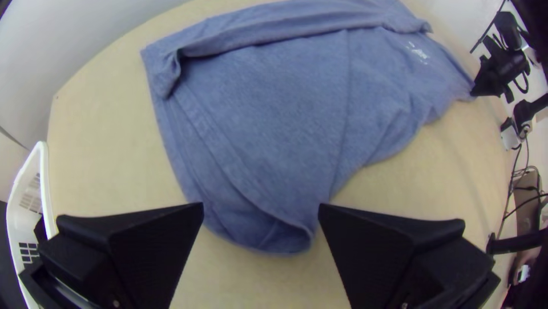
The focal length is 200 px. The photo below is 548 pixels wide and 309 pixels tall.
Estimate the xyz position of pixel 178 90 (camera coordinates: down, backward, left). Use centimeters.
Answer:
(-7.9, -20.8, 9.6)

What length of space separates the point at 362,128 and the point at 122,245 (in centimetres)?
21.3

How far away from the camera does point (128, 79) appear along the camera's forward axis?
0.230m

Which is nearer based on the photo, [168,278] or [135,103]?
[168,278]

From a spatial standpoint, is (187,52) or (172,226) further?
(187,52)

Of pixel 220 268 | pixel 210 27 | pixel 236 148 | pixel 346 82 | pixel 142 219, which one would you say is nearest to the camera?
pixel 142 219

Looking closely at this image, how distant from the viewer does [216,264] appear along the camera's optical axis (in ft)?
0.509

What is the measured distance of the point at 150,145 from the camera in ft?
0.634

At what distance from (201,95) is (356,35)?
25.8 centimetres

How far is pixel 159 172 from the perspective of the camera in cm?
18.3

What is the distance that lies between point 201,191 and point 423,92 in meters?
0.322

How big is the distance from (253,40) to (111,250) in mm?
254

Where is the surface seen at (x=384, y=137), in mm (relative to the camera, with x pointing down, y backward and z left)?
(-22, -181, -134)

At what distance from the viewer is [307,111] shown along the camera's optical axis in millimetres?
194

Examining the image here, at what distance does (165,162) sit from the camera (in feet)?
0.612

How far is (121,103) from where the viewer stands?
215 millimetres

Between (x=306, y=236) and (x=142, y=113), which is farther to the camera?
(x=142, y=113)

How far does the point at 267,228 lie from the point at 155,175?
4.83 inches

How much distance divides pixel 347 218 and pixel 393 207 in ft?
0.448

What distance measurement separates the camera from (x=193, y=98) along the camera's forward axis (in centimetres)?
20.5

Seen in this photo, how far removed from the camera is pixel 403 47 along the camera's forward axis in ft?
0.781

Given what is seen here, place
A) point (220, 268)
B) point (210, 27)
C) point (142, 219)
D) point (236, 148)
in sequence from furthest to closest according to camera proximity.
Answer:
point (210, 27) → point (236, 148) → point (220, 268) → point (142, 219)

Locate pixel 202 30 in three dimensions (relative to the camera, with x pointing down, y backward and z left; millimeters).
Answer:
(-186, -236, 85)
